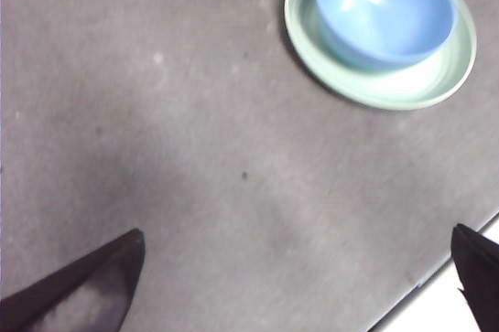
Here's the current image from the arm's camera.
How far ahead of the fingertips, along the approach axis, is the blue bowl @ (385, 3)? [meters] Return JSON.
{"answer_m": 0.363}

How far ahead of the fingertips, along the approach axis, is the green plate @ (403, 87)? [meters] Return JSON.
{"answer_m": 0.304}

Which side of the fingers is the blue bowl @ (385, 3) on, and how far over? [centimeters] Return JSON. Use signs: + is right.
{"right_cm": 9.0}

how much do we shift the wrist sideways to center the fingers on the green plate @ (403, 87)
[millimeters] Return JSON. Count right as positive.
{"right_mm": 103}

